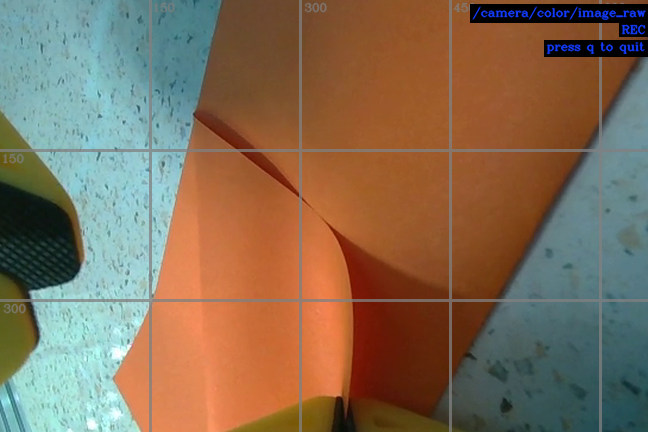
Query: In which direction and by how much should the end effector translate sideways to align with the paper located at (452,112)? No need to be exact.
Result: Right 2 centimetres.
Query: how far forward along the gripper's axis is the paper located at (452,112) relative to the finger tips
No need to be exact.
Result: 1 centimetre.
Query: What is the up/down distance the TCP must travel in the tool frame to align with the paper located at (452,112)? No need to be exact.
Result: Up 6 centimetres.
